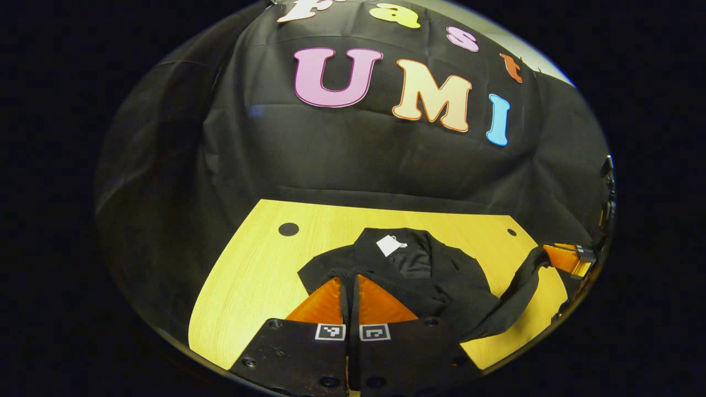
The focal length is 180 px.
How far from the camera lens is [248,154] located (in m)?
0.587

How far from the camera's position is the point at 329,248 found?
1.193ft

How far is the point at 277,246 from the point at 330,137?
17.20 inches

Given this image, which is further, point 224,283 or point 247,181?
point 247,181

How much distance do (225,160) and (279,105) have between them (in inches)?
13.02

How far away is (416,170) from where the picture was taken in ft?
2.098

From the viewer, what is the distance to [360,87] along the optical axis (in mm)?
468

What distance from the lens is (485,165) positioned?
61.9cm

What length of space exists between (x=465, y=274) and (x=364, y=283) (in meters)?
0.310

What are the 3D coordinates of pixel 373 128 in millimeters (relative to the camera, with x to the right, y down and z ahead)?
(69, -283, 551)

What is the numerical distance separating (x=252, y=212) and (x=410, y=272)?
434 millimetres

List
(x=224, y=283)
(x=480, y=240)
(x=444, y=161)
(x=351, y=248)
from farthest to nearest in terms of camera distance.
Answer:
(x=444, y=161) → (x=480, y=240) → (x=351, y=248) → (x=224, y=283)

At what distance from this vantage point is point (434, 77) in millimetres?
426

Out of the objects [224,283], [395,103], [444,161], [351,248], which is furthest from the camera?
[444,161]

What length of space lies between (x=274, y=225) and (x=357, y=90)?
0.536 m

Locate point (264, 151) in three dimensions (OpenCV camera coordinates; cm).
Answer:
(-33.8, -21.2, 58.4)

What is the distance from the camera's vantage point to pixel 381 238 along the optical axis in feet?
1.283

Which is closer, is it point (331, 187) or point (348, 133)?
point (348, 133)

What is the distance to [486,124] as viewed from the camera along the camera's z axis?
511 millimetres

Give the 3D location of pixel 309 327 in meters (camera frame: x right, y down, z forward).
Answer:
(-0.022, 0.072, 0.063)

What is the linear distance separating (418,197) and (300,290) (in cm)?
61.3

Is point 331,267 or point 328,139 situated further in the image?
point 328,139

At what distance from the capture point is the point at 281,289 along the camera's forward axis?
0.244m
